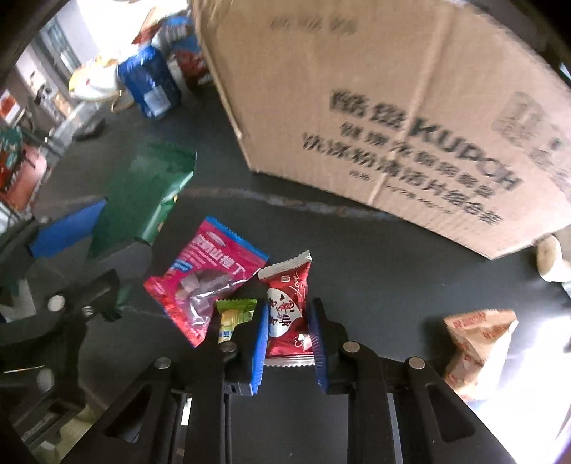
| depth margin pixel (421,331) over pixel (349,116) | 4.0 centimeters |
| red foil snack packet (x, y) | (287,310) |
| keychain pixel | Not visible |
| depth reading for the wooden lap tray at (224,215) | No wooden lap tray visible |
